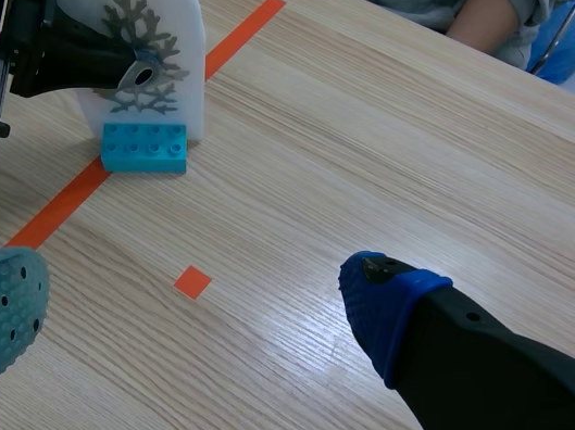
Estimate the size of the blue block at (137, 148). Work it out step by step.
True size ≈ 6.5 cm
Endpoints: (102, 148), (186, 148)
Size in the image = 186 − 102 = 84 px
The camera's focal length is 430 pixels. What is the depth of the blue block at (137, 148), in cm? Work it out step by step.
Depth = focal length × true size ÷ size in the image = 430 × 6.5 ÷ 84 = 33.3 cm
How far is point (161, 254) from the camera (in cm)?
31.4
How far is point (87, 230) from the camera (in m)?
0.316
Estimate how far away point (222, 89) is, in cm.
39.5
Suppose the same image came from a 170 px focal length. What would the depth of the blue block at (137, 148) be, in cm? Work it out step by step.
Depth = focal length × true size ÷ size in the image = 170 × 6.5 ÷ 84 = 13.2 cm
